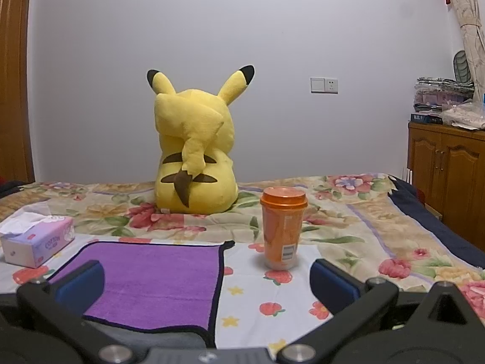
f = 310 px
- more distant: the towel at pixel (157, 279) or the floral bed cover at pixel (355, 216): The floral bed cover
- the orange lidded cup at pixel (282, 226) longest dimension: 14.6 cm
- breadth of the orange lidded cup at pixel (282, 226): 6.6 cm
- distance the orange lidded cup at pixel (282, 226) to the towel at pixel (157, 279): 22.3 cm
